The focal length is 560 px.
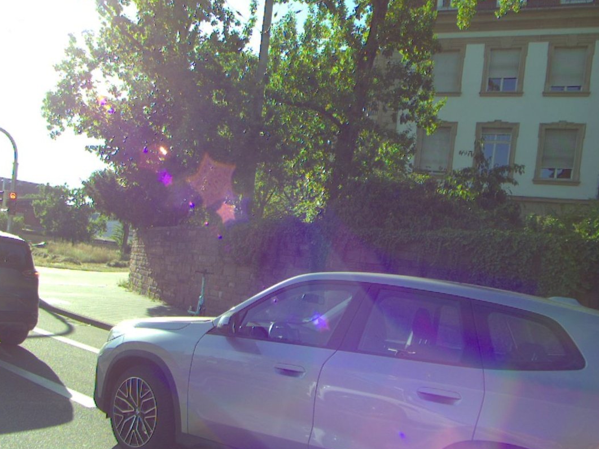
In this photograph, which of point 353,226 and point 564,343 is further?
point 353,226

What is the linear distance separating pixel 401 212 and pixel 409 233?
783 mm

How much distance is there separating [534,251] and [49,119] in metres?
12.3

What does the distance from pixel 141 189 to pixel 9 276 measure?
46.6 feet

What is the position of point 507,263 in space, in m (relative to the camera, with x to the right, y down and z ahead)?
(3.47, 0.65, 9.71)

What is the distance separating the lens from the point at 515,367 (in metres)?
3.10

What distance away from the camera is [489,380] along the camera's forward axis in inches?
118

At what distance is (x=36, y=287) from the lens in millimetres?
7533

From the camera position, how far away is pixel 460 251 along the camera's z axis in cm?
1026

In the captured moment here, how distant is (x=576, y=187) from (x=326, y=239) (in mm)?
21791

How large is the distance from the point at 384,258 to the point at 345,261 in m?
0.96

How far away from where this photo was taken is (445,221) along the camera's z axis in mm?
11187

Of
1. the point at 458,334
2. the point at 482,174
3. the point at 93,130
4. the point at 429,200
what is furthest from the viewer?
the point at 93,130

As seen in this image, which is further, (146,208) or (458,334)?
(146,208)

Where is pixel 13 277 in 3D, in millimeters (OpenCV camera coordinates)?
(-3832, 667, 7128)

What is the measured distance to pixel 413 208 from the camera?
456 inches

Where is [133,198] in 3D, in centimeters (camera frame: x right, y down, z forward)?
(-630, -96, 2080)

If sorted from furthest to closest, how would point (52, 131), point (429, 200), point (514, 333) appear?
point (52, 131)
point (429, 200)
point (514, 333)

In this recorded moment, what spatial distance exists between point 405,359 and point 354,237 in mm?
8407

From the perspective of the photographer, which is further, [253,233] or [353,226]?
[253,233]

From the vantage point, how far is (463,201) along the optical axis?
13.4m

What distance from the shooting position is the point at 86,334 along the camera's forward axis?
33.6ft

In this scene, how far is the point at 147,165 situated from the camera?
18.9m
